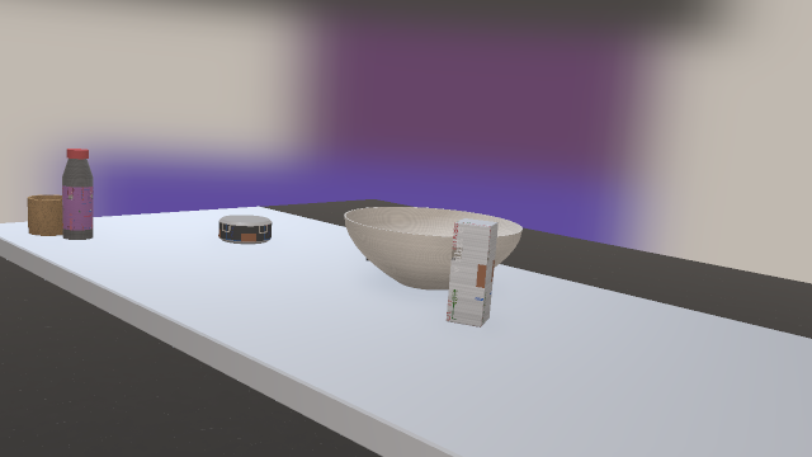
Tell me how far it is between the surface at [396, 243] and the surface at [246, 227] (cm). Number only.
36.4
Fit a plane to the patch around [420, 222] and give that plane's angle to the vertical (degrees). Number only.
27
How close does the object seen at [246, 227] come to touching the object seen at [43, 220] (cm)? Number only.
22.6
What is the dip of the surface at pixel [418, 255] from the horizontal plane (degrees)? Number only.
59
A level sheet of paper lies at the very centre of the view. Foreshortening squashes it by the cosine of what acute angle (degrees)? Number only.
80
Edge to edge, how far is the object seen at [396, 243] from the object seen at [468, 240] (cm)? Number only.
2.4
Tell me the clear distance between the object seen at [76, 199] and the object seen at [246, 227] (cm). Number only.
18.8
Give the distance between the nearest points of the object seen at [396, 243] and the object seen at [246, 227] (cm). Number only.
20.6
